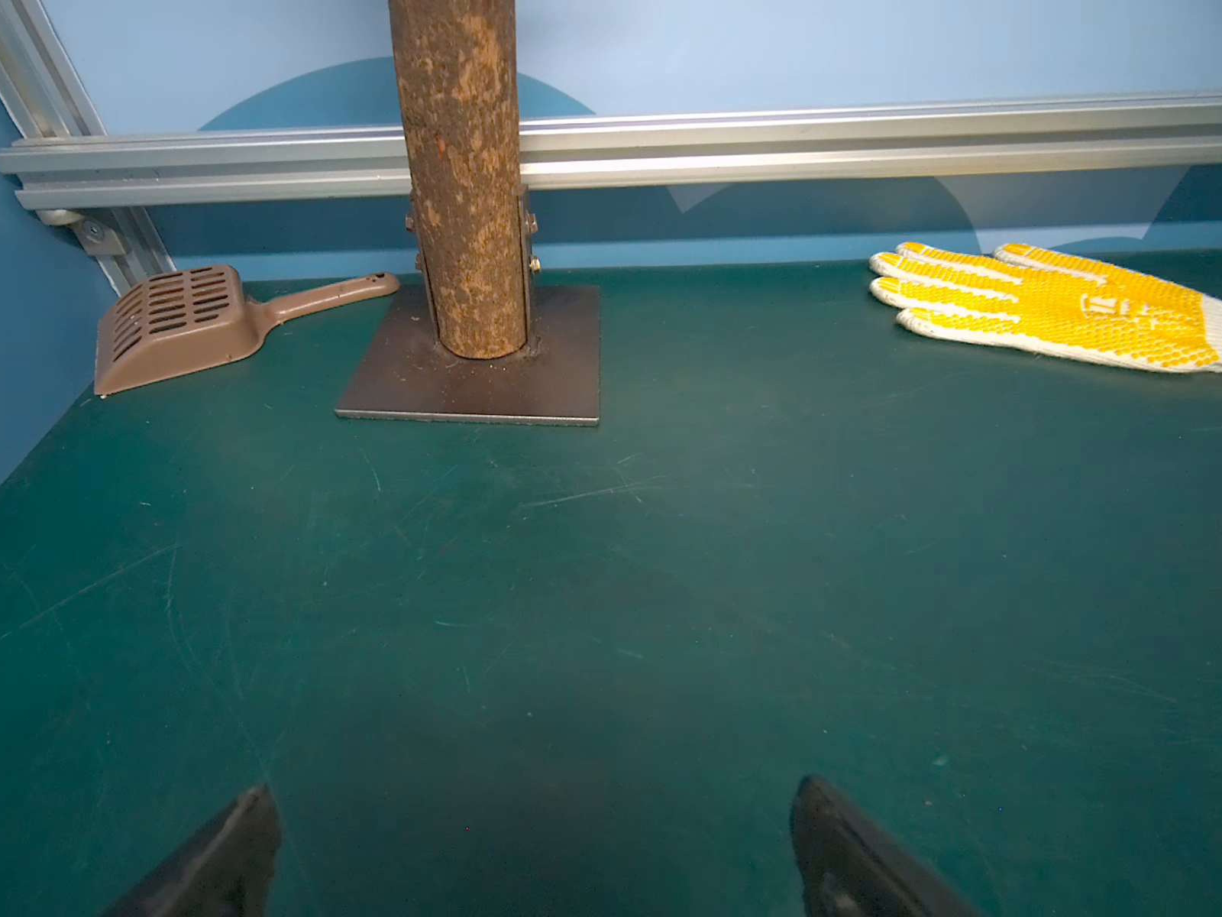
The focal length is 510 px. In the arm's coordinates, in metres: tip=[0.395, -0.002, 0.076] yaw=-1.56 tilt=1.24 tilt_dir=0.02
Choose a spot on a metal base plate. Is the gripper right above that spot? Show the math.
Metal base plate: at (469, 380)
Going straight down, the gripper lands at: (543, 855)
Offset right in the image ≈ -0.039 m
Offset up in the image ≈ 0.206 m
Image right, in the arm's axes = (cos(yaw), sin(yaw)) = (cos(-1.56), sin(-1.56)) = (0.011, -1.000)
Image up, in the arm's axes = (-sin(yaw), cos(yaw)) = (1.000, 0.011)
Move = offset right · image right + offset up · image up = -0.039 · (0.011, -1.000) + 0.206 · (1.000, 0.011) = (0.206, 0.041) m
Target = tip + move = (0.395, -0.002) + (0.206, 0.041) = (0.601, 0.039) m
Length of the move = √(0.206² + 0.041²) = 0.210 m
Lined up (within 0.02 m)? 0.210 ≥ 0.02, so no
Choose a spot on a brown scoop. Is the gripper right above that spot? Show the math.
Brown scoop: at (175, 325)
Going straight down, the gripper lands at: (543, 855)
Offset right in the image ≈ -0.220 m
Offset up in the image ≈ 0.250 m
Image right, in the arm's axes = (cos(yaw), sin(yaw)) = (cos(-1.56), sin(-1.56)) = (0.011, -1.000)
Image up, in the arm's axes = (-sin(yaw), cos(yaw)) = (1.000, 0.011)
Move = offset right · image right + offset up · image up = -0.220 · (0.011, -1.000) + 0.250 · (1.000, 0.011) = (0.248, 0.223) m
Target = tip + move = (0.395, -0.002) + (0.248, 0.223) = (0.643, 0.221) m
Length of the move = √(0.248² + 0.223²) = 0.334 m
Lined up (within 0.02 m)? 0.334 ≥ 0.02, so no
